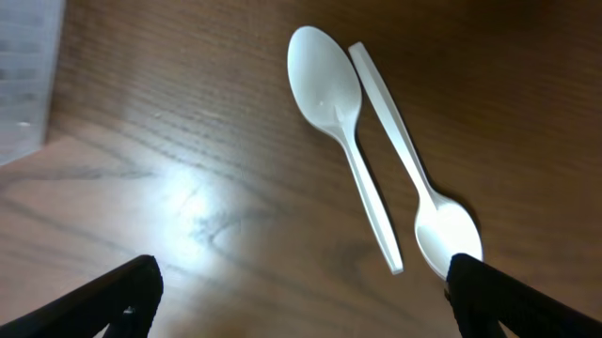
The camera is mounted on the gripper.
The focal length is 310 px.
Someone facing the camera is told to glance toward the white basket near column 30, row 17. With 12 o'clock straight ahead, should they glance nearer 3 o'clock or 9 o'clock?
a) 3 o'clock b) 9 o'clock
a) 3 o'clock
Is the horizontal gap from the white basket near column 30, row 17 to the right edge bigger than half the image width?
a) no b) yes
b) yes
